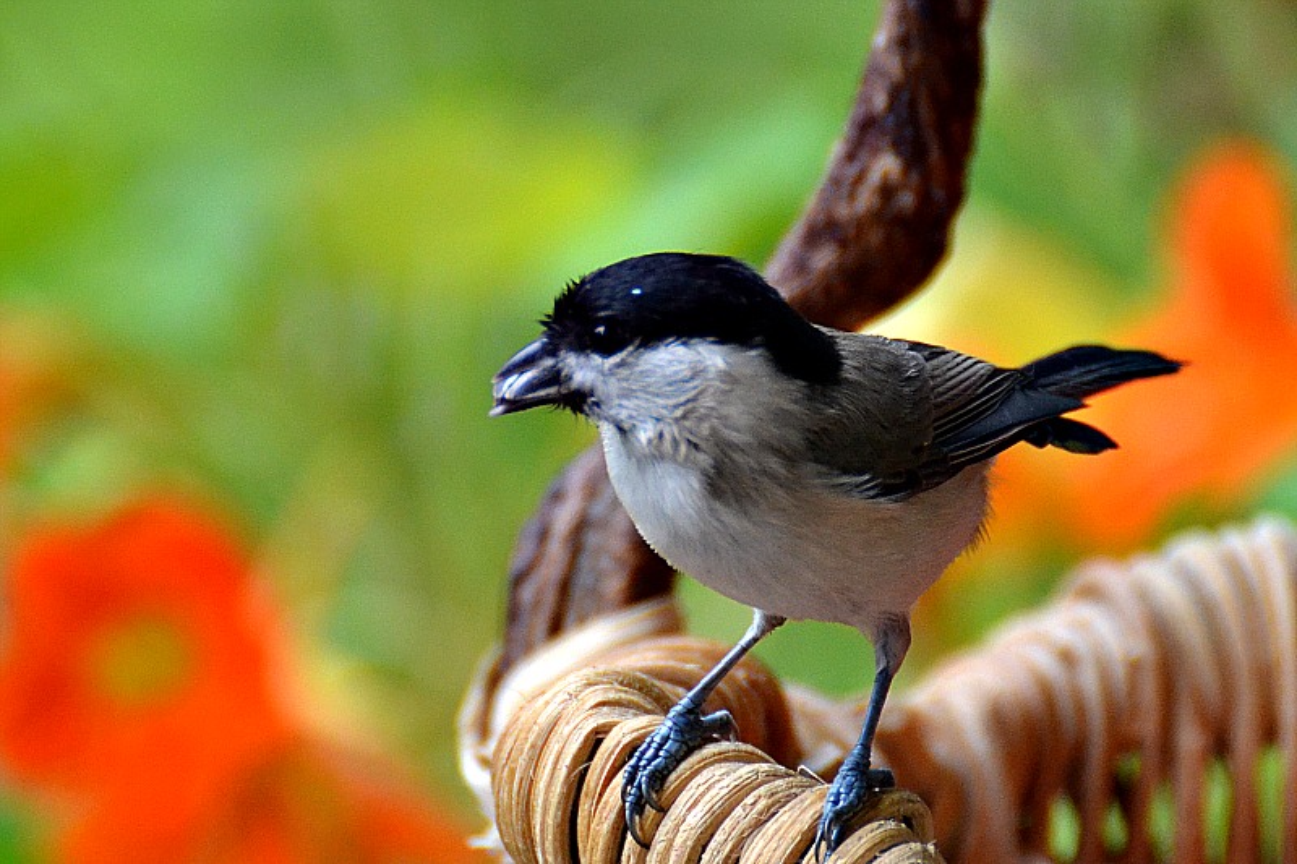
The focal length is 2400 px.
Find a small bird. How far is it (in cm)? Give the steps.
Pixel: (793, 462)
Endpoints: (506, 365), (978, 530)
Size in the image = sqrt((978 - 506)^2 + (530 - 365)^2) = 500 px
Real size: about 7.8 cm
Distance = focal length * real size / size in the image = 2400 * 7.8 / 500 = 37.4 cm
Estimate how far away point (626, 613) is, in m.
0.424
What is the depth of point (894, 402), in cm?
40.3
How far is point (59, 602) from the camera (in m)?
0.528
